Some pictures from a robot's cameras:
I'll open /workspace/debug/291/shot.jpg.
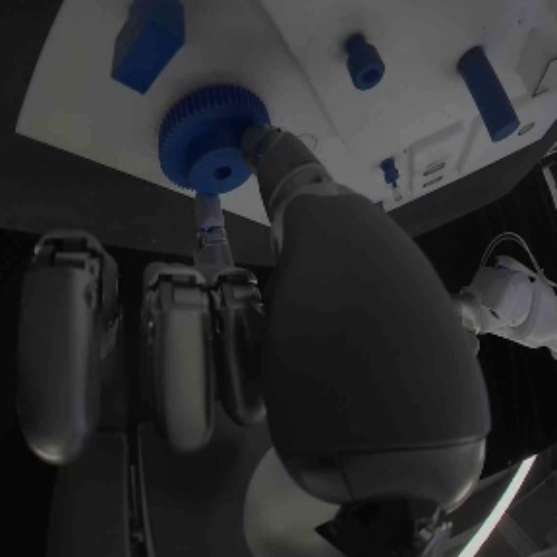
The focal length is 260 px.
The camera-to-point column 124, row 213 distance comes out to 18.6 centimeters.
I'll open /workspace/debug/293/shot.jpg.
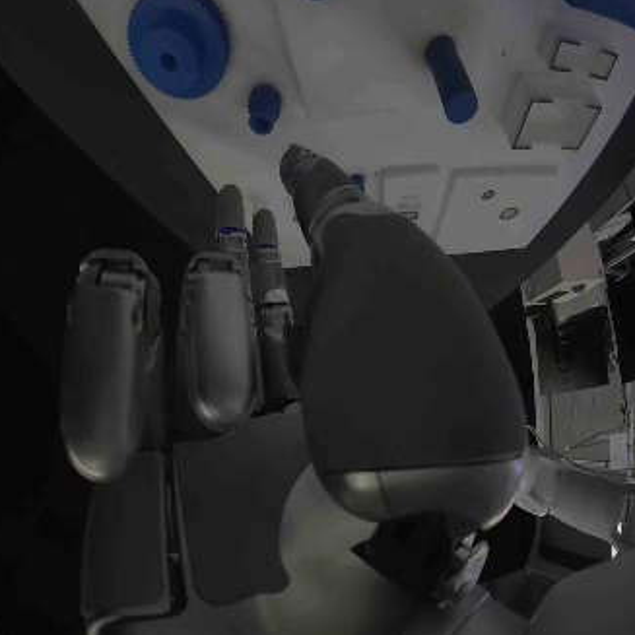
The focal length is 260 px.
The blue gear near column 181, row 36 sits 8.5 centimeters from the camera.
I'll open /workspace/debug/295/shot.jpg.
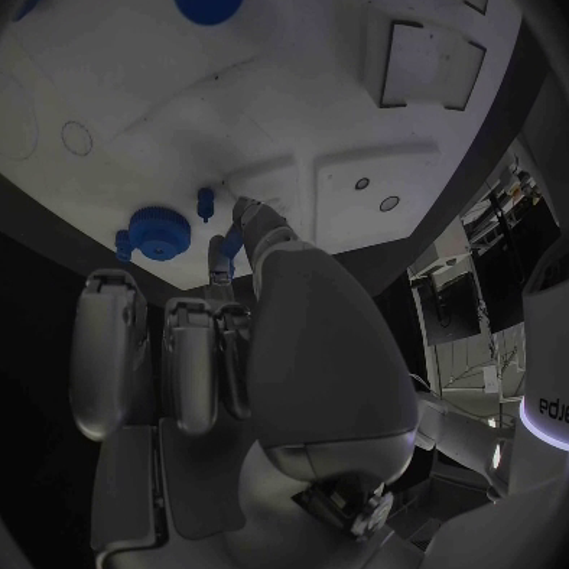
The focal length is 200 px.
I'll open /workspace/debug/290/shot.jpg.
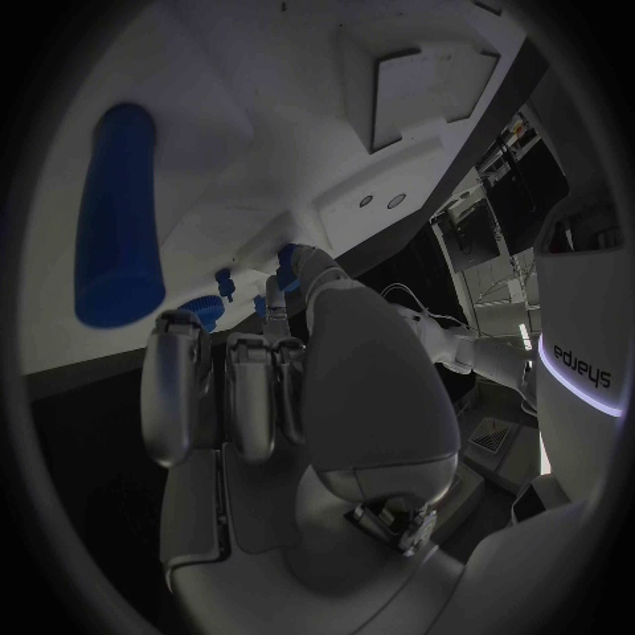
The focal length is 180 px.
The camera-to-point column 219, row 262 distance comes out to 12.2 centimeters.
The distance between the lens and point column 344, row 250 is 25.2 centimeters.
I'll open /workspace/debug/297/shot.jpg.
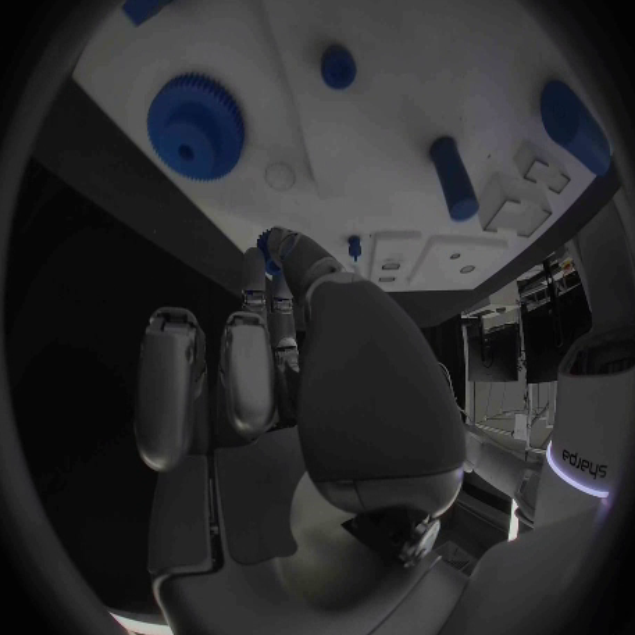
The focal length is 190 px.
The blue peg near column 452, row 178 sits 7.1 centimeters from the camera.
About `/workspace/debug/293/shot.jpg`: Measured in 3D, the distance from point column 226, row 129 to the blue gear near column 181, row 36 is 7.9 centimeters.
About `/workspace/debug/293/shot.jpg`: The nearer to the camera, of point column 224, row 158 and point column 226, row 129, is point column 226, row 129.
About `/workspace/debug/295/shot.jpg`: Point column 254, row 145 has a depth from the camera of 11.5 centimeters.
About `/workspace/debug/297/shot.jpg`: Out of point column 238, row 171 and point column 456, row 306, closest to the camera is point column 238, row 171.
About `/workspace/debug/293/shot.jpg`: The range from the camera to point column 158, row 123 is 15.7 centimeters.
